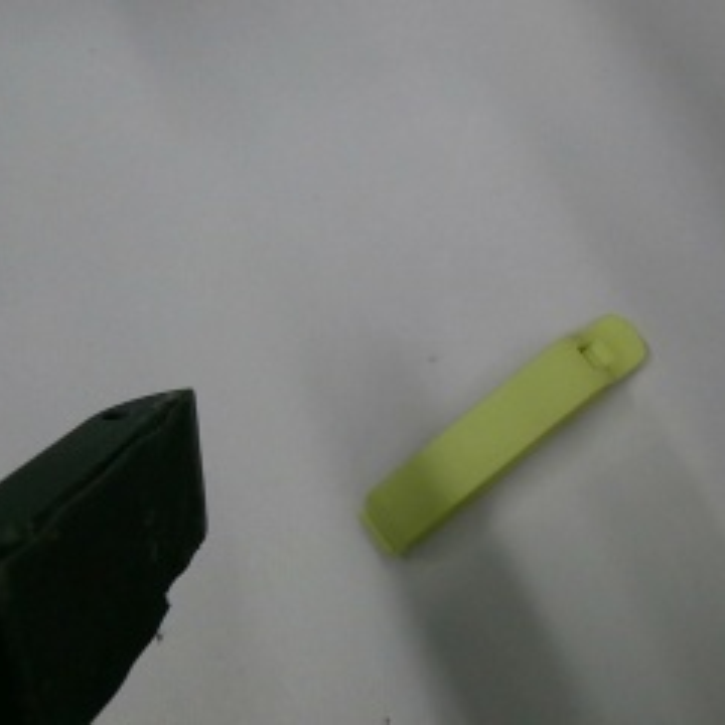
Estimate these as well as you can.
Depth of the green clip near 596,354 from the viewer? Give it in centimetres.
13.8 cm
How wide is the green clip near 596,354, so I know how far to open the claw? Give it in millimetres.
13 mm
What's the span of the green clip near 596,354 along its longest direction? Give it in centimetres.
7.0 cm
